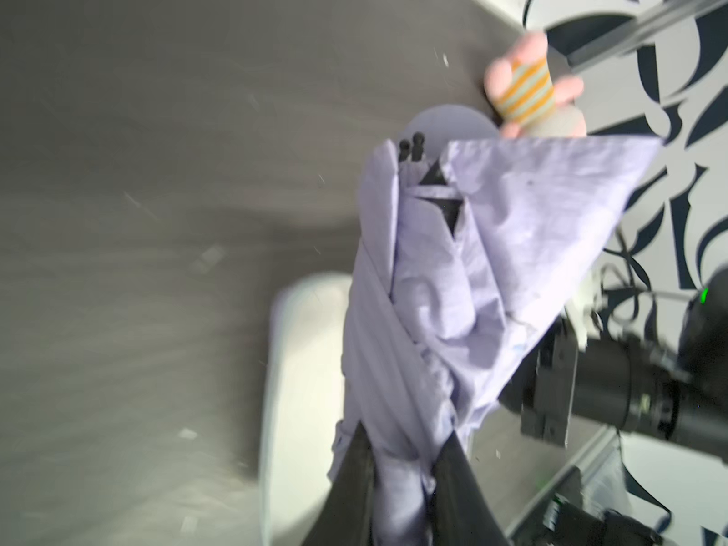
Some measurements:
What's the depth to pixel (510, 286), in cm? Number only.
7.0
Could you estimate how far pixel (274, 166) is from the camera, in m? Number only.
0.257
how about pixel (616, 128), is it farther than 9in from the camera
Yes
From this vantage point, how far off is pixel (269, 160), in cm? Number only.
25.5
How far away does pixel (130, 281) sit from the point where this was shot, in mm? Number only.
211
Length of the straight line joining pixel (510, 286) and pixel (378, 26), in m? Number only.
0.349
